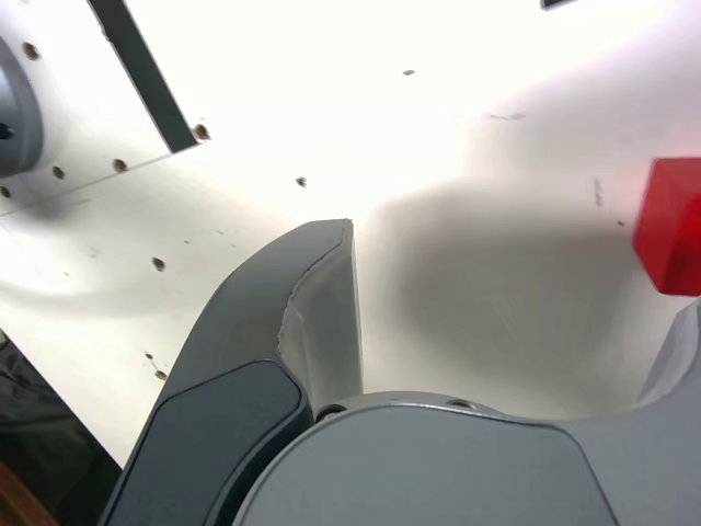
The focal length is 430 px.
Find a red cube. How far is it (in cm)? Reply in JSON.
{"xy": [674, 225], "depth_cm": 14.9}
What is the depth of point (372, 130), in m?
0.196
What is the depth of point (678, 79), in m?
0.154
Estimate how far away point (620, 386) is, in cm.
22.8
